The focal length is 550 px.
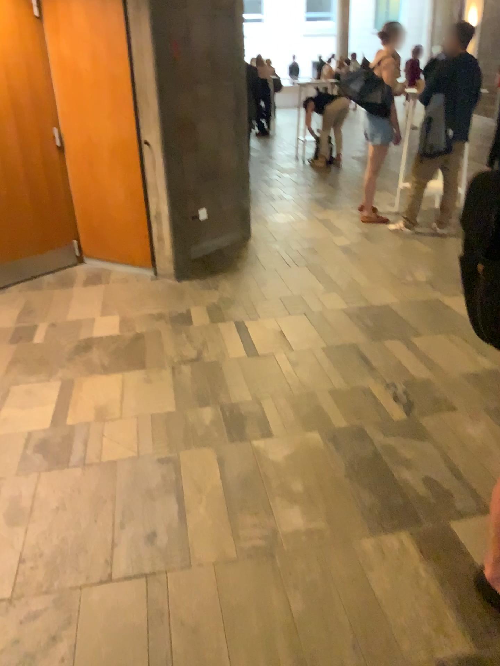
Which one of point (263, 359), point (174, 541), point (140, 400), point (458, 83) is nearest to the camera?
point (174, 541)

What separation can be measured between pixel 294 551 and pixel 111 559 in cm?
61

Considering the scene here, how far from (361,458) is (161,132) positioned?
2718 millimetres

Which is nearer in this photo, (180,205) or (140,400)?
(140,400)

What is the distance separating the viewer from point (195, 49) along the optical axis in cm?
418

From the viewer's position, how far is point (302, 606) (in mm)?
1662

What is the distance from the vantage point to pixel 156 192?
4023 millimetres

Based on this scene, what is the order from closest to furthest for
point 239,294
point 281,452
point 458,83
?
point 281,452, point 239,294, point 458,83

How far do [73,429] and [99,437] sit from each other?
15cm

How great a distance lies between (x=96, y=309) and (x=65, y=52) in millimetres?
1844

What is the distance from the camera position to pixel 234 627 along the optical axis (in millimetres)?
1605

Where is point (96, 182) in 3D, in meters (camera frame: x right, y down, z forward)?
(-1.17, -1.10, 4.25)

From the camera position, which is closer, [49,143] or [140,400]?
[140,400]

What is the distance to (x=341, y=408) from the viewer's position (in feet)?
8.64

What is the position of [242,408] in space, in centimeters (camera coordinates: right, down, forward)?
(-3, 40, 265)

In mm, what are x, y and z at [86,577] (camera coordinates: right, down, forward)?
(-521, 806, 1775)

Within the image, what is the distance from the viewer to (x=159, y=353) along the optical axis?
10.5ft

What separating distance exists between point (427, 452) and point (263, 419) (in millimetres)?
731

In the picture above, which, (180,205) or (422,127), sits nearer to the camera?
(180,205)

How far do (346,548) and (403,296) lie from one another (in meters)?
2.38

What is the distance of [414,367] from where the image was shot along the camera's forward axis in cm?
297

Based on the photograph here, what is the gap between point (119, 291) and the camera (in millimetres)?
4137

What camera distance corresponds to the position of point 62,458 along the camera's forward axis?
7.65 feet
